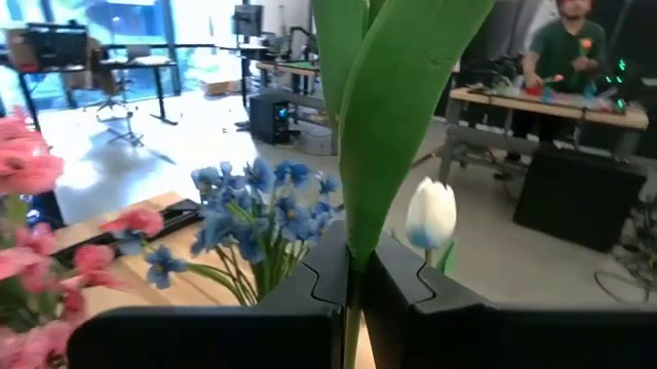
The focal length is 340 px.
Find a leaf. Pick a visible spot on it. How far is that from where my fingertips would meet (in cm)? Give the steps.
Where the fingertips would meet: pixel (359, 238), depth ~ 10.9 cm
Leaf: pixel (423, 30), depth ~ 6.9 cm
Forward = object depth - fingertip depth = 6.9 - 10.9 = -4.0 cm
Right of the fingertips ~ 0.9 cm
Down from the fingertips ~ -5.0 cm
Straight-line distance = sqrt(forward**2 + right**2 + down**2) = sqrt((-4.0)**2 + 0.9**2 + (-5.0)**2) = 6.5 cm
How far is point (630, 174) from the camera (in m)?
1.974
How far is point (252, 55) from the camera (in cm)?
407.2
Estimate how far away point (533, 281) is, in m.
1.931
